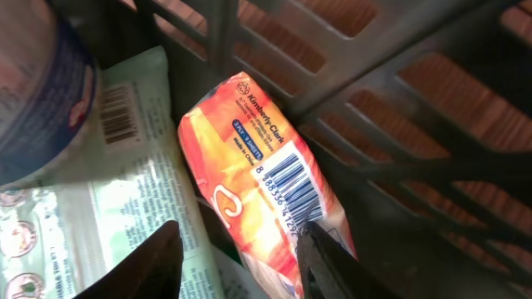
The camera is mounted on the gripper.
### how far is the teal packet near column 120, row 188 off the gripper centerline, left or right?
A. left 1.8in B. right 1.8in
A. left 1.8in

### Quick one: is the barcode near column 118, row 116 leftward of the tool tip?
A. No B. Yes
B. Yes

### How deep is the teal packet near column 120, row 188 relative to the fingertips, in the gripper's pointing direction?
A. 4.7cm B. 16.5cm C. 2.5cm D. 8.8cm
C. 2.5cm

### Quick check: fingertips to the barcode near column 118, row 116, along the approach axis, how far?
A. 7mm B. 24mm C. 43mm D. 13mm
C. 43mm

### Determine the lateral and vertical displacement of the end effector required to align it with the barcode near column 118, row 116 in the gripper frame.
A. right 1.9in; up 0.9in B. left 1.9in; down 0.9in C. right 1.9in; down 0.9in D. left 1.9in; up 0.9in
D. left 1.9in; up 0.9in

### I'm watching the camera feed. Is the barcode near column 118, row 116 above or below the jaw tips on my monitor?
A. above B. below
A. above

